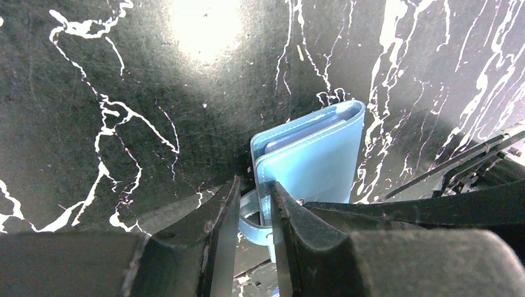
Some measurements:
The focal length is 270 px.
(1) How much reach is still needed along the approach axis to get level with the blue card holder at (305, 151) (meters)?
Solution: about 0.008 m
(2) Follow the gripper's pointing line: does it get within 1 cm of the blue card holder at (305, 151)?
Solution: no
